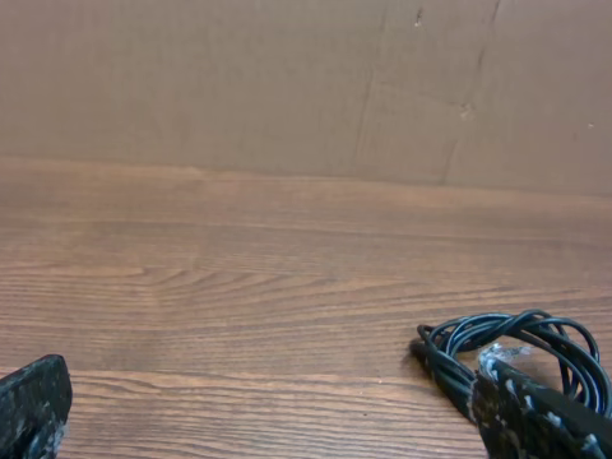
The z-distance from the camera to the plain cardboard wall at pixel 247,77 is 551 mm.
Judging by eye, point 1,24 is 485 mm from the camera.
From where the picture was taken, point 407,394 is about 302 mm away.
Looking at point 190,385 and point 399,162, the camera sits closer to point 190,385.
